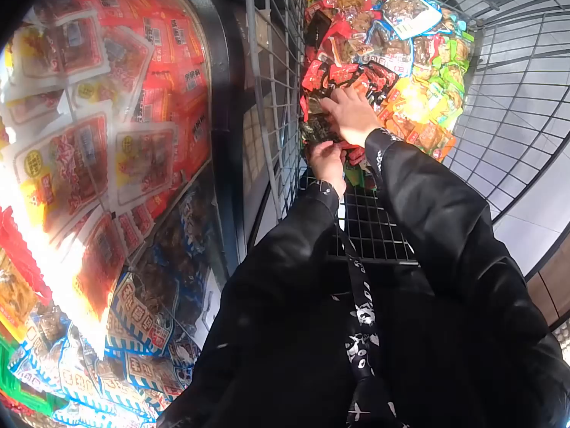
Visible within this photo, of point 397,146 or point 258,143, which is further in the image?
point 258,143

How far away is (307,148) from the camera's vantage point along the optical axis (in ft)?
1.75

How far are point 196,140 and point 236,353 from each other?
9.23 inches

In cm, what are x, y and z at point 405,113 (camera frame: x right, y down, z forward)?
(24.3, -21.6, 41.4)

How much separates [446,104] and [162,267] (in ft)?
1.88

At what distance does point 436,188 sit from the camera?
0.828ft

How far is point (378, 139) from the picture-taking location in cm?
33.3

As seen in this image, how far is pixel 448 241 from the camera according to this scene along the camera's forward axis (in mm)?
230

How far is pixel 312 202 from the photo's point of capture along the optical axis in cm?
36.5

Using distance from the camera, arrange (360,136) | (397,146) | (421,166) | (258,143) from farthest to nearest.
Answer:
1. (258,143)
2. (360,136)
3. (397,146)
4. (421,166)

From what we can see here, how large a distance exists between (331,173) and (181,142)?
259 mm

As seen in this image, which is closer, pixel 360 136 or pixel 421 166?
pixel 421 166

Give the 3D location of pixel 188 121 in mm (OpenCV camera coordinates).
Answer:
(-109, -101, 230)

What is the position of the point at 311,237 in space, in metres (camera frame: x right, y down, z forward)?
(0.038, 0.034, 0.333)

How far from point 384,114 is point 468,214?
304 millimetres

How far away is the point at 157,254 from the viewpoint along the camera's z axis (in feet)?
0.75

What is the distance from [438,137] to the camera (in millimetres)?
434

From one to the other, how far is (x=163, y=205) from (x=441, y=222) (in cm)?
31.6

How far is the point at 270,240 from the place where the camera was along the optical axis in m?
0.33

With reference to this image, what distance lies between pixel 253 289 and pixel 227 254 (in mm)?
170

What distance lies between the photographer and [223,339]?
228 mm

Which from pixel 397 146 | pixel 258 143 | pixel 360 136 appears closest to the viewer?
pixel 397 146
